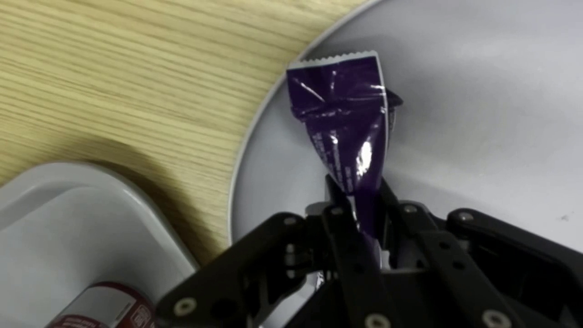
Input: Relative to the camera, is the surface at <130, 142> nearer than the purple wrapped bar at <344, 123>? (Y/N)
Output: N.
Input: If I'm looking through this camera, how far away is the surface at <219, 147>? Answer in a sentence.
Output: The distance from the camera to the surface at <219, 147> comes out to 18.5 cm.
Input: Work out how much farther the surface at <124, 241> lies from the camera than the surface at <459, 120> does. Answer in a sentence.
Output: Measured from the camera, the surface at <124, 241> sits behind the surface at <459, 120> by 4.9 cm.
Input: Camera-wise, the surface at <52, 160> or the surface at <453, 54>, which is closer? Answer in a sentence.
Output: Between the surface at <52, 160> and the surface at <453, 54>, the lens is nearest to the surface at <453, 54>.
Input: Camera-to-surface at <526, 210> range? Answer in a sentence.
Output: From where the picture was taken, the surface at <526, 210> is about 17.1 cm away.
